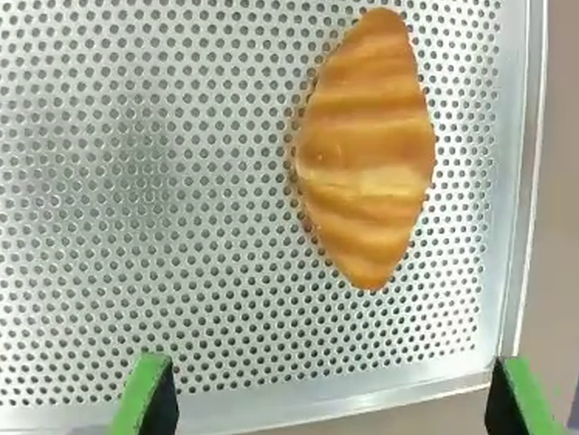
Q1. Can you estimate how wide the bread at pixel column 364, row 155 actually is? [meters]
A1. 0.068 m

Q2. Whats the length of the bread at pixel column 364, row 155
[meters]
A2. 0.120 m

